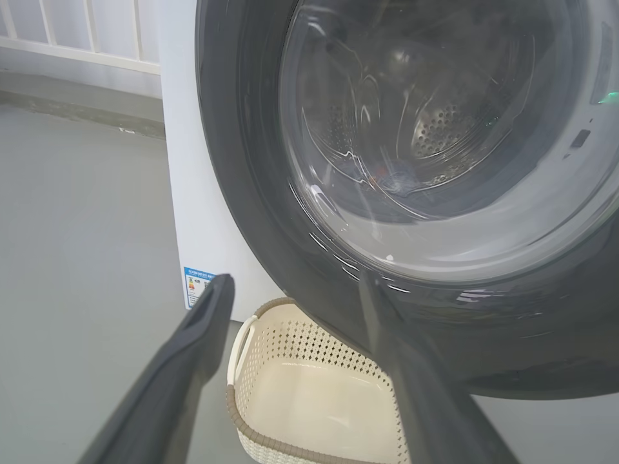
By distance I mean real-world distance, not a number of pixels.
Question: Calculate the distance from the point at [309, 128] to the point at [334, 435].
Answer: 46.3 centimeters

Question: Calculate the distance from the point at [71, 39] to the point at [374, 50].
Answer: 136.1 centimeters

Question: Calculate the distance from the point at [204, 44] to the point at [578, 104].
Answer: 39.9 centimeters

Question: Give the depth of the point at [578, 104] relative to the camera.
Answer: 33.0 centimeters

